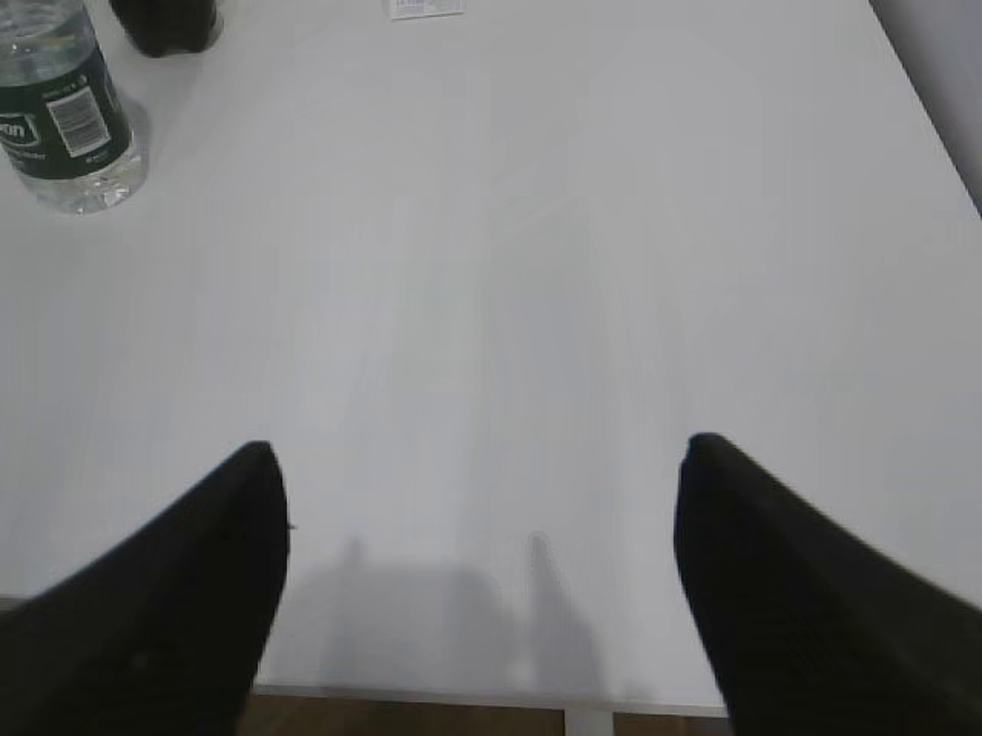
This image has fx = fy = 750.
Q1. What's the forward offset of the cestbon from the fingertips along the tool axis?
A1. 23.6 cm

